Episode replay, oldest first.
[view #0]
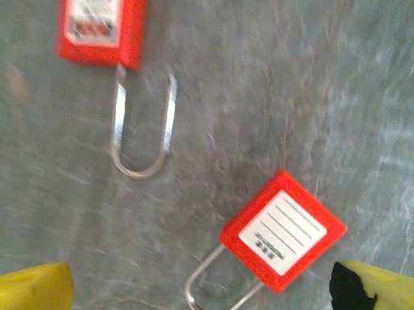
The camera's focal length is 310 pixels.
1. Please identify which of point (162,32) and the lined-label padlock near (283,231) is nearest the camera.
the lined-label padlock near (283,231)
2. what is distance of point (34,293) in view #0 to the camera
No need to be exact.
8 cm
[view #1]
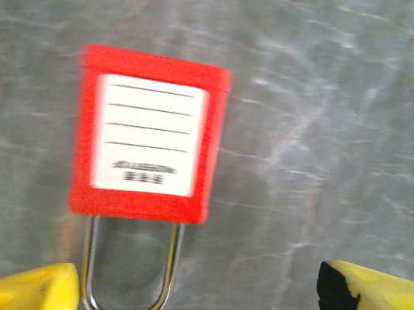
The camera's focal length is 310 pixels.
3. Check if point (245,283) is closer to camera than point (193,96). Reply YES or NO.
NO
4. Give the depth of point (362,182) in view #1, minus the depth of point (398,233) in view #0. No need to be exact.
-3 cm
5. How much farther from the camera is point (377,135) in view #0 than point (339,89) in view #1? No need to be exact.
4 cm
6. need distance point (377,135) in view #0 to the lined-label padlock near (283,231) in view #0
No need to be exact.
7 cm
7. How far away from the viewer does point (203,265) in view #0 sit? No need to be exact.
16 cm
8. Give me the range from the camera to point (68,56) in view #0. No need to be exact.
15 cm
